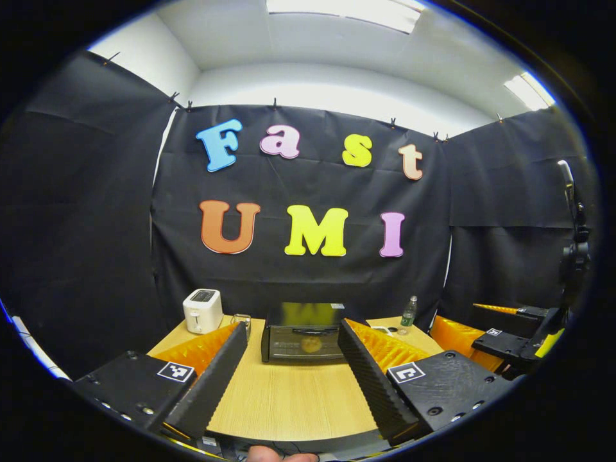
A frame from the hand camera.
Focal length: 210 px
What's the distance between the black box-shaped electric oven at [305, 332] and the white toaster at [203, 310]? [centimeters] Roughly is fine.
37 cm
What's the distance between point [398, 215] and the green label at [407, 314]? [centimeters] Roughly is fine.
61 cm
What's the distance between point [239, 242] and point [326, 262]? [centimeters] Roughly is fine.
45 cm
What's the distance between point [198, 332] and point [162, 159]? [centimeters] Roughly is fine.
93 cm
What's the distance between point [134, 289] and point [448, 179]? [centimeters] Roughly is fine.
181 cm
